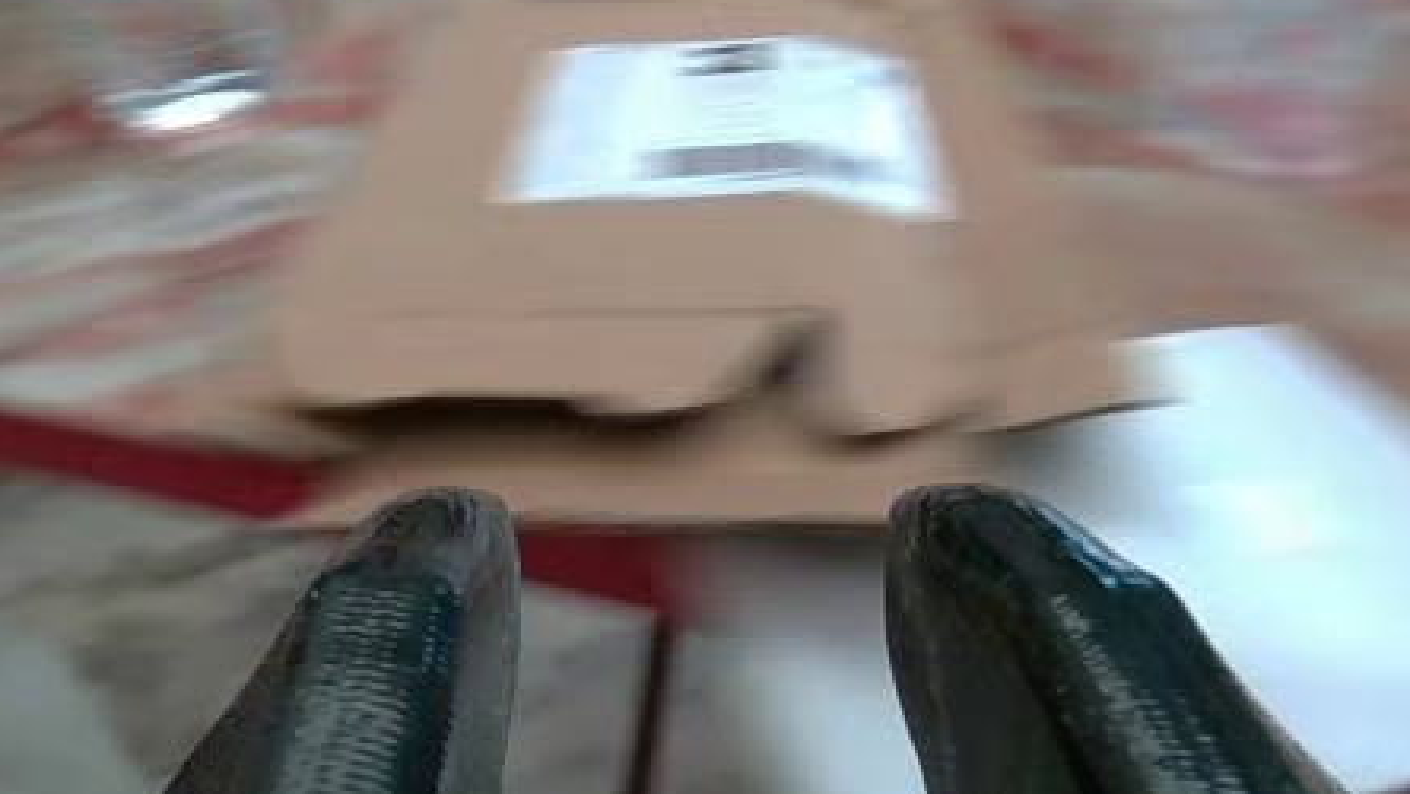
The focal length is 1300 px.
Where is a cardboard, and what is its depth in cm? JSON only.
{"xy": [795, 354], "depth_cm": 23.6}
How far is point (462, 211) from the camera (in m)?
0.29
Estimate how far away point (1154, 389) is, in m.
0.22
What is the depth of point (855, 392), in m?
0.22
